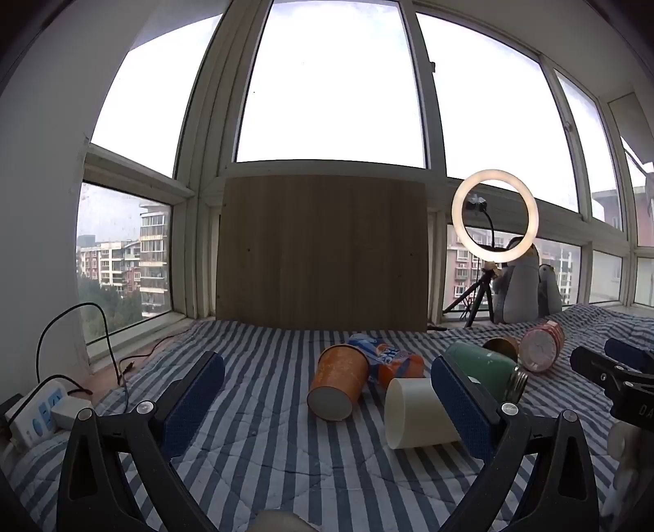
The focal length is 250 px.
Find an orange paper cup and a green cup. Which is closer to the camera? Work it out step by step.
Orange paper cup: at (341, 374), depth ~ 26.8 cm
Green cup: at (498, 374), depth ~ 24.1 cm
Comparison: 24.1 < 26.8
Closer to the camera: green cup
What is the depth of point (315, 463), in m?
0.186
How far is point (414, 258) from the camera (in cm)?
61.9
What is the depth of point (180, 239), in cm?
62.5
